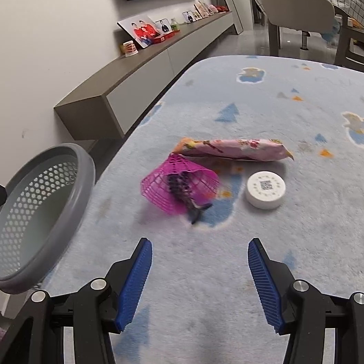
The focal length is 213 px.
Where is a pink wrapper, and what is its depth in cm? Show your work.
Position in the image: (233, 148)
Edge pixels: (173, 148), (289, 151)
Span in the image = √((289 − 173)² + (151 − 148)²) = 116 px
Real span ≈ 12.0 cm
Depth = focal length × real span ÷ span in the image = 213 × 12.0 ÷ 116 = 22.0 cm
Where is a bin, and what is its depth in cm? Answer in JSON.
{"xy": [26, 264], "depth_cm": 17.3}
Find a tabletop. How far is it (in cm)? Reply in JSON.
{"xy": [319, 236], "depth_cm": 16.6}
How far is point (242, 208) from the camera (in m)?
0.199
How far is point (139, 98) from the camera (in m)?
0.810
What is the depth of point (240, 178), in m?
0.221
